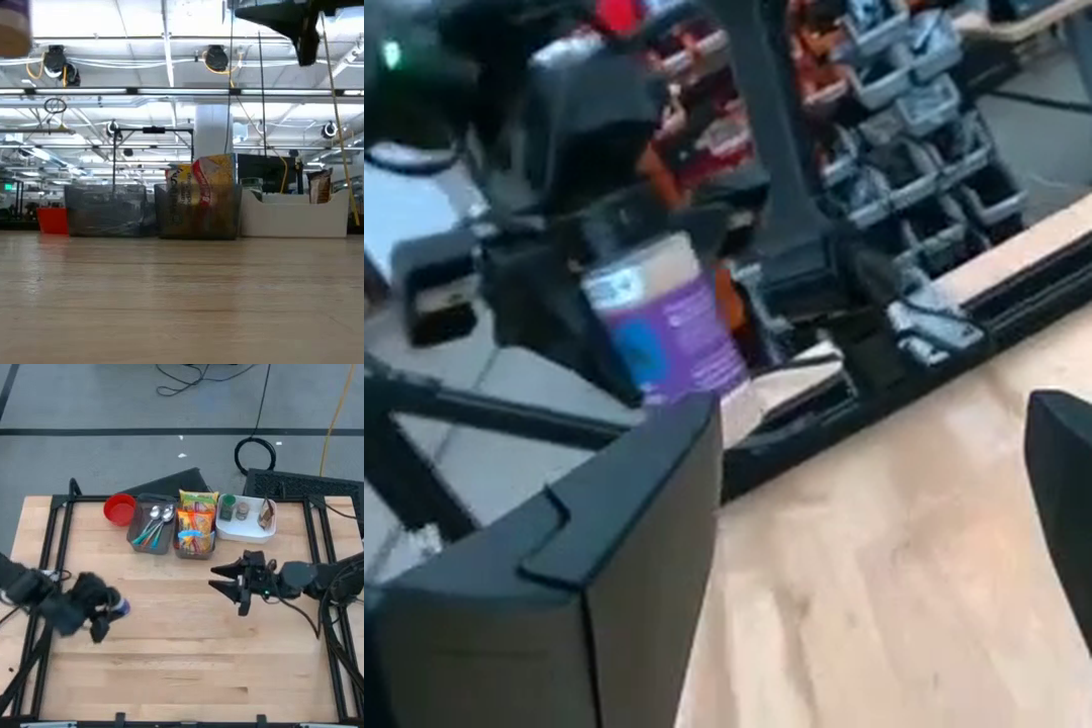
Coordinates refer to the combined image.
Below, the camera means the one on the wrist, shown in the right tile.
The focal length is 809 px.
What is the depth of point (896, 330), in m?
0.658
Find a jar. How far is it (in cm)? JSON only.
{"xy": [662, 323], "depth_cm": 33.2}
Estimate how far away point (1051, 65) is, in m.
4.644
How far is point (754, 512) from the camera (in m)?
0.625
